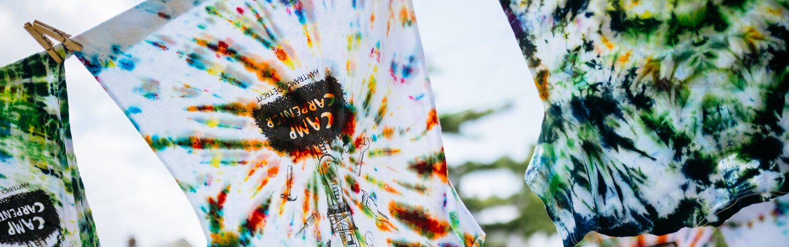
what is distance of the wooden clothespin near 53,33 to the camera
0.917 m or so.
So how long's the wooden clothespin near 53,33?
Roughly 0.075 m.
